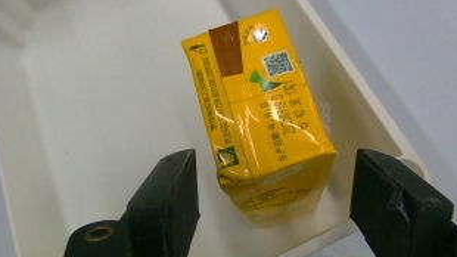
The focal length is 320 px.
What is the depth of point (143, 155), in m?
0.228
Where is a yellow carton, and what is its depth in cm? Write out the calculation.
Position in the image: (274, 152)
Edges: (210, 136), (313, 101)
Span in pixels = √((313 - 210)² + (136 - 101)²) = 109 px
Actual span ≈ 3.8 cm
Depth = focal length × actual span / span in pixels = 320 × 3.8 / 109 = 11.2 cm
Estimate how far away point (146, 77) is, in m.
0.250
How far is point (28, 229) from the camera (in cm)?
19.8
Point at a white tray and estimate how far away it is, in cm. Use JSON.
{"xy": [92, 101], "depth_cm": 24.9}
